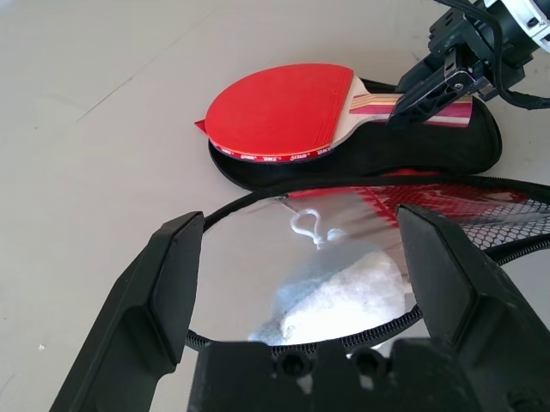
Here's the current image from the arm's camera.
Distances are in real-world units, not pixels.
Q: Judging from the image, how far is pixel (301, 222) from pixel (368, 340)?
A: About 15.5 centimeters
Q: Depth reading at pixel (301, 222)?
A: About 28.7 centimeters
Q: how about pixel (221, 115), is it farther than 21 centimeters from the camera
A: Yep
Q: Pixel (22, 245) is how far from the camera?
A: About 32.0 centimeters
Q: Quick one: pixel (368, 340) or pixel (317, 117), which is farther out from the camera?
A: Pixel (317, 117)
